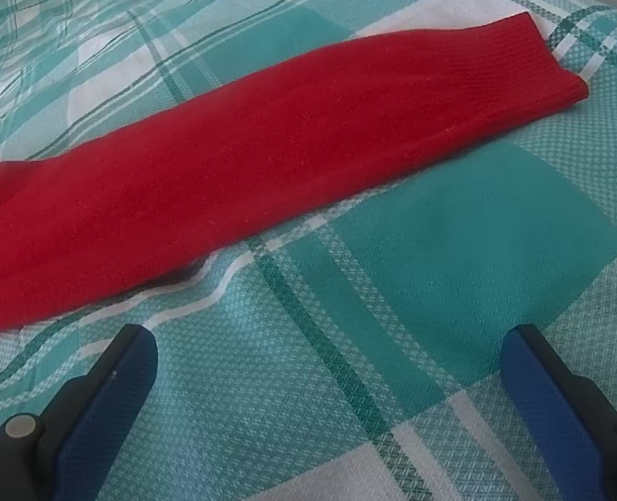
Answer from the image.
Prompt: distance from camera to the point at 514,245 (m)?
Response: approximately 0.123 m

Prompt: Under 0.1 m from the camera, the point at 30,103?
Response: no

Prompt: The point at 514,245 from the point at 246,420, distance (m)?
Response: approximately 0.089 m

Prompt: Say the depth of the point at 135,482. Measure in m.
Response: approximately 0.106 m

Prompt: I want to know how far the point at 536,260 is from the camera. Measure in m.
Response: approximately 0.117 m

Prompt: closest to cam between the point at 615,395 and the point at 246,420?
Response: the point at 615,395

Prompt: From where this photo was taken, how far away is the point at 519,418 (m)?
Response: approximately 0.095 m

